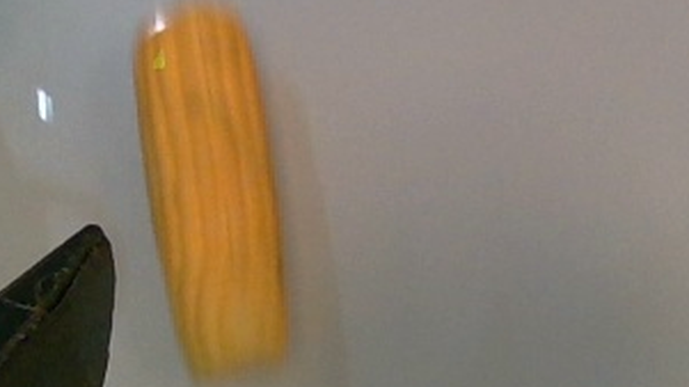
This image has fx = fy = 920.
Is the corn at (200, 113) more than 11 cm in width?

No

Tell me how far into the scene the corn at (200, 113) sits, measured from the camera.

36.3 cm

